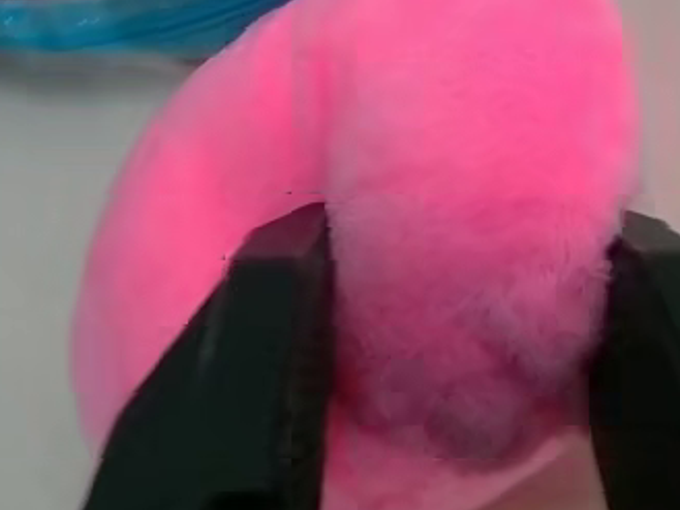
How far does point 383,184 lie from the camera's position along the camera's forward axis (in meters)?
0.081

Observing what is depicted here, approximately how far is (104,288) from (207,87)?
3.2 centimetres

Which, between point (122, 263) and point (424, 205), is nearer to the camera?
point (424, 205)

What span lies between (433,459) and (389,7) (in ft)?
0.161

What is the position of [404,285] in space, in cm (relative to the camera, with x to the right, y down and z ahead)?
(0.6, 0.3, 7.9)

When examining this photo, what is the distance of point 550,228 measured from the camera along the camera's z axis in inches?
2.99

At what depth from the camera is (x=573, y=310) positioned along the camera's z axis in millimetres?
76

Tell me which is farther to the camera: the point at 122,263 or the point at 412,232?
the point at 122,263

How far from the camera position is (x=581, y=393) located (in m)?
0.080

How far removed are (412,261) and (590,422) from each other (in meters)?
0.024

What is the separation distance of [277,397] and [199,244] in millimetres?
49

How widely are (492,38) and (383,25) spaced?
1.4 cm

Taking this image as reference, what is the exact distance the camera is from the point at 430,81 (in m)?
0.082

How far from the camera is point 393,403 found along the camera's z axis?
83 mm

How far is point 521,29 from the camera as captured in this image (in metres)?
0.082

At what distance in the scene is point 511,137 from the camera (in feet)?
0.258

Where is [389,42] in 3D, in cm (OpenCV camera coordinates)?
(0.5, -2.3, 8.7)

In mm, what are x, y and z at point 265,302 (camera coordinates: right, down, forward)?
(-6, 4, 70)

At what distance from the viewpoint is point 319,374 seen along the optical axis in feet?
0.241
